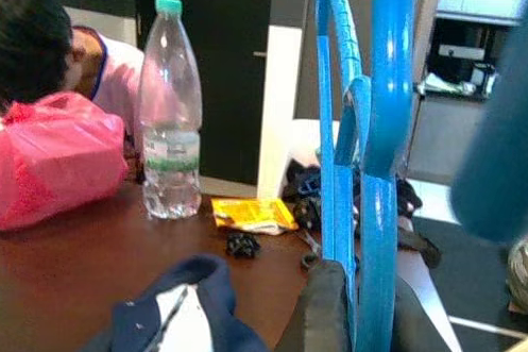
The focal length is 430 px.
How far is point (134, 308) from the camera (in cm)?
35.1
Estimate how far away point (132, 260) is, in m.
0.478
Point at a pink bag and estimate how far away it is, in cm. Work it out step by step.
Position in the image: (54, 160)
Edges: (36, 102), (61, 211)
Apparent size = √((61 − 36)² + (211 − 102)²) = 112 px
True size ≈ 14.3 cm
Depth = focal length × true size ÷ apparent size = 430 × 14.3 ÷ 112 = 54.9 cm
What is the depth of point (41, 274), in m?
0.428
